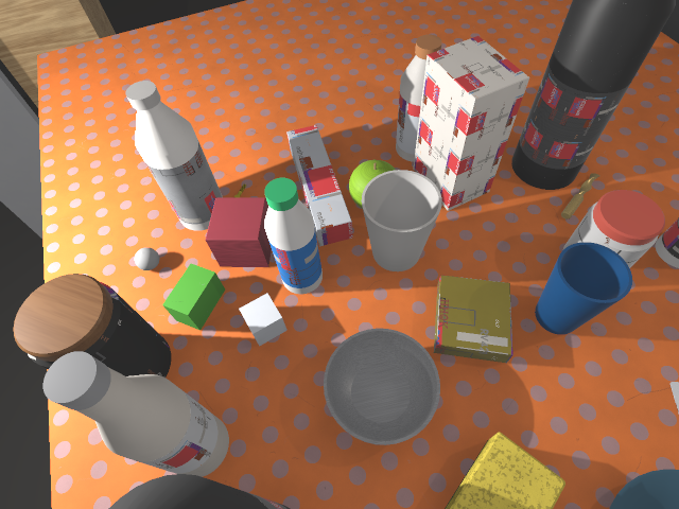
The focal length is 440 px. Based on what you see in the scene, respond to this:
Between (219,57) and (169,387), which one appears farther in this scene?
(219,57)

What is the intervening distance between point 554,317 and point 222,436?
0.36 metres

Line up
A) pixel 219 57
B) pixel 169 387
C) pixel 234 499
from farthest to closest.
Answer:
pixel 219 57, pixel 169 387, pixel 234 499

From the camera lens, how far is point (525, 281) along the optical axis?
0.53m

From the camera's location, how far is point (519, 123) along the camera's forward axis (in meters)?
0.67

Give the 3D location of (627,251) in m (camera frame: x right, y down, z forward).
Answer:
(0.294, -0.003, 0.451)

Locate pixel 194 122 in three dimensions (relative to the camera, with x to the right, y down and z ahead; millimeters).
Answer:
(-233, -213, 711)

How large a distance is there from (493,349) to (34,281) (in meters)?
1.73

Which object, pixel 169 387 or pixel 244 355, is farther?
pixel 244 355

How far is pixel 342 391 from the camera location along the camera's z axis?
458 mm

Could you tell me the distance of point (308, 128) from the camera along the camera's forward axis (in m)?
0.63

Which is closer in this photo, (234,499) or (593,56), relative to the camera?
(234,499)

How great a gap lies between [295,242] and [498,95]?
0.25 meters

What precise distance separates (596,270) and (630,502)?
211 millimetres

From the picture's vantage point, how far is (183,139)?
481 millimetres

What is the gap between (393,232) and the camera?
0.45m

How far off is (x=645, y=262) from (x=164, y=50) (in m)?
0.85

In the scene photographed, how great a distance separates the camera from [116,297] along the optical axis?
399mm

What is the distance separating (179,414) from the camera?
33.0 cm

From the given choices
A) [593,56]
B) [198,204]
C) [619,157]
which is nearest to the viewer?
[593,56]

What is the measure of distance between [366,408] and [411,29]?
68.8 centimetres

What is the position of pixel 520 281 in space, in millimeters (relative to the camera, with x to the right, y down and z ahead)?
(216, 32, 527)

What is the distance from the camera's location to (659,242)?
53.5cm
